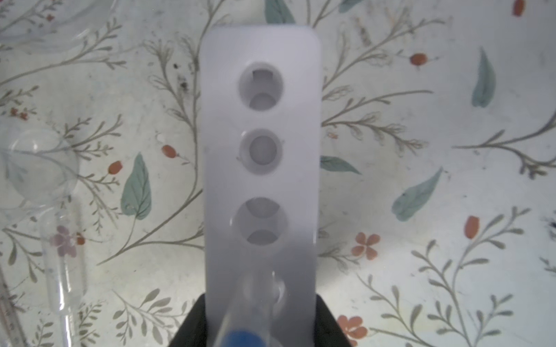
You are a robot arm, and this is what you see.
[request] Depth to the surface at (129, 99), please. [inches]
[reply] 4.5 in
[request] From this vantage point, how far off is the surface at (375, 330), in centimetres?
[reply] 13.1 cm
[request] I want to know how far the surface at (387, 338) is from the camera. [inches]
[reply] 5.2 in
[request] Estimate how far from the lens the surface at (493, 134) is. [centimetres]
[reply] 12.3 cm
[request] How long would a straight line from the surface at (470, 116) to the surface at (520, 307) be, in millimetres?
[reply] 99 mm
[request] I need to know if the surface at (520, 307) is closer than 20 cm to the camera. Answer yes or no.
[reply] Yes
